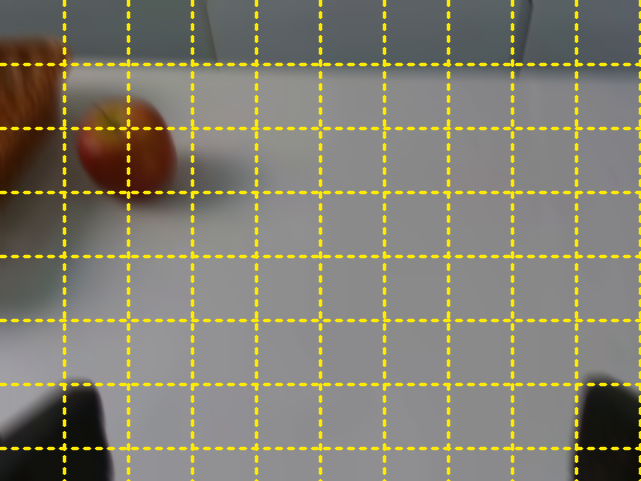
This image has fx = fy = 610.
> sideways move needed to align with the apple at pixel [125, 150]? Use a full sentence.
Compared with the fingertips, the apple at pixel [125, 150] sits off to the side by 152 mm left.
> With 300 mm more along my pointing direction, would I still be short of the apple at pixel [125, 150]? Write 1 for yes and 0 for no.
1
